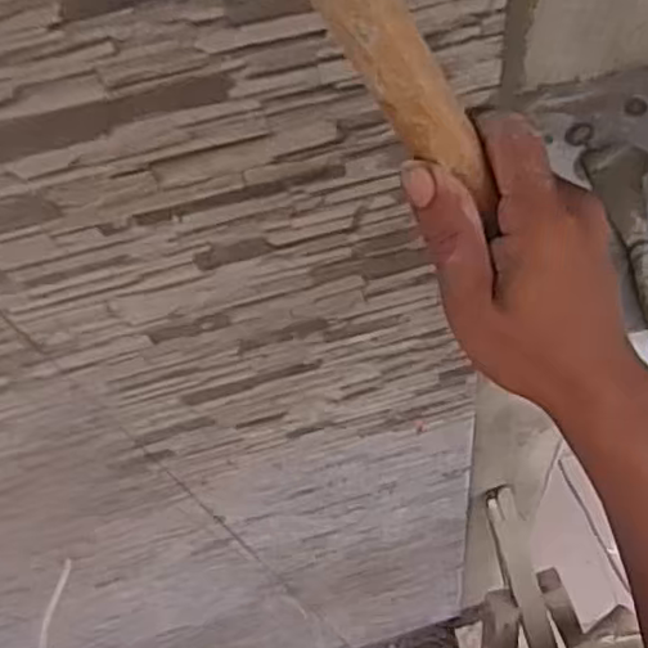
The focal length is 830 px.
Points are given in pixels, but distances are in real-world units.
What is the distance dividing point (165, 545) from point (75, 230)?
29.36 inches

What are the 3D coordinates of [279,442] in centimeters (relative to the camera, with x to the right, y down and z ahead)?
(-5.1, 15.3, 103.9)

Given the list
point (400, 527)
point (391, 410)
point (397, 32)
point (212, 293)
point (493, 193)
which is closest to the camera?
point (397, 32)

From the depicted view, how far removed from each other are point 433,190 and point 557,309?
0.066 meters

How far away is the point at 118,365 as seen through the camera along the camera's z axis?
78.9cm

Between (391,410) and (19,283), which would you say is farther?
(391,410)

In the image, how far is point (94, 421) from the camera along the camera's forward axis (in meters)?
0.868

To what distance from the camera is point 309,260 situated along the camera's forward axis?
0.703 m

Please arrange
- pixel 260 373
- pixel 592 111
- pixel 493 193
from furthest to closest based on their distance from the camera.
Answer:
pixel 260 373, pixel 592 111, pixel 493 193

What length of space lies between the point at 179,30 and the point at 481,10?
17.9 centimetres

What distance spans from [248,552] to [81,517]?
0.430m

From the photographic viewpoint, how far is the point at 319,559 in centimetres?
156.2

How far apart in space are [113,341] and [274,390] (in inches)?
8.46

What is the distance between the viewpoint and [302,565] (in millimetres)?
1585

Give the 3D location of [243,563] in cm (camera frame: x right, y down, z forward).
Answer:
(-14.1, 44.1, 150.0)

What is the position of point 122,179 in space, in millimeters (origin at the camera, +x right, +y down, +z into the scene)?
(-129, -92, 584)

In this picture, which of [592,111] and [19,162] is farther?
[592,111]

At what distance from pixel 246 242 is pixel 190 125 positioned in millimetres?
134

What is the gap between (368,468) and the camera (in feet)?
3.910

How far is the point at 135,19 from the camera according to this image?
18.97 inches

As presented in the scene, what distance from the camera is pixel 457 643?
8.956 feet

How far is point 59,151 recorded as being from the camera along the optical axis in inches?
21.65

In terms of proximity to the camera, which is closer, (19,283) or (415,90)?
(415,90)
